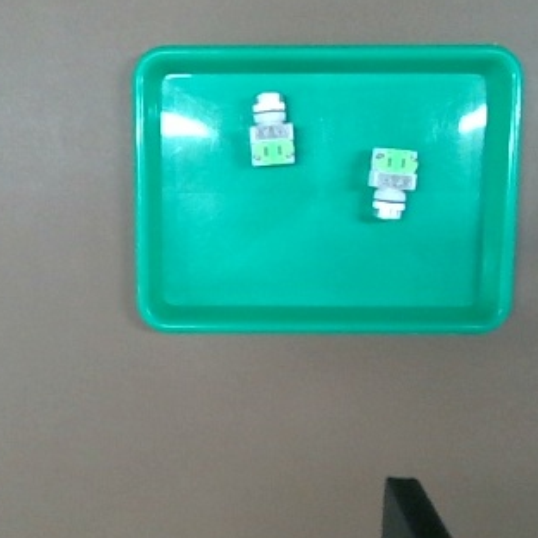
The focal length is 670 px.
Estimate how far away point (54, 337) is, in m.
0.635
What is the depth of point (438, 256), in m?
0.618
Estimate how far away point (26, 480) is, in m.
0.654
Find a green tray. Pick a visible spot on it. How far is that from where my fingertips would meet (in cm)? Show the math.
Where the fingertips would meet: at (187, 515), depth ≈ 16.4 cm
Green tray: at (249, 247), depth ≈ 62.0 cm
Ahead = object depth − fingertip depth = 62.0 − 16.4 = 45.6 cm
Right of the fingertips ≈ 2.8 cm
Down from the fingertips ≈ -7.6 cm
Total distance = √(ahead² + right² + down²) = √(45.6² + 2.8² + (-7.6)²) = 46.3 cm
